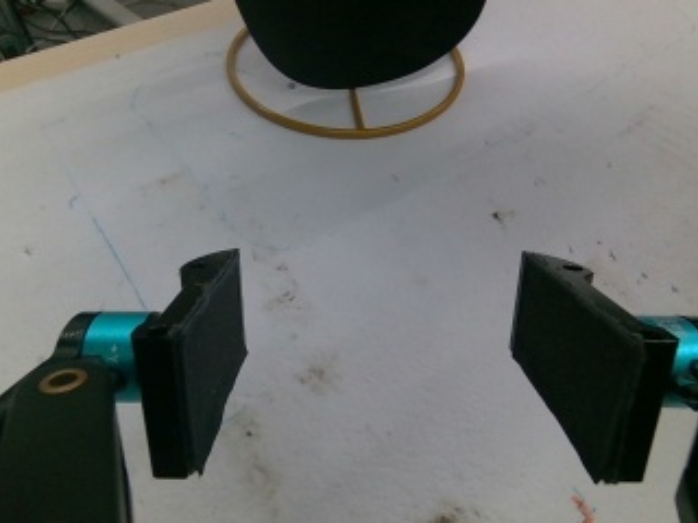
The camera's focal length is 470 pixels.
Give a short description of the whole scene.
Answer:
Two black gripper jaws with teal parts are open over a white, smudged work surface. At the top, a dark object cut off by the edge of the photo sits above a gold-coloured ring. Some clutter shows beyond the surface in the top left corner.
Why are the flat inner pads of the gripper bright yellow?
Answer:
The gripper's pads are black, not bright yellow.
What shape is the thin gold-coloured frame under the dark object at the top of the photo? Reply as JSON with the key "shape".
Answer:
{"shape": "ring"}
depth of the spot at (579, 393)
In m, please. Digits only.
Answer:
0.083
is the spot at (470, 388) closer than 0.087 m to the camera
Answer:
No
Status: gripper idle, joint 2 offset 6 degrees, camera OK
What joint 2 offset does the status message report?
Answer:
The reported joint 2 offset is 6 degrees.
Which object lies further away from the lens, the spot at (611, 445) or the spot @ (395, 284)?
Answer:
spot @ (395, 284)
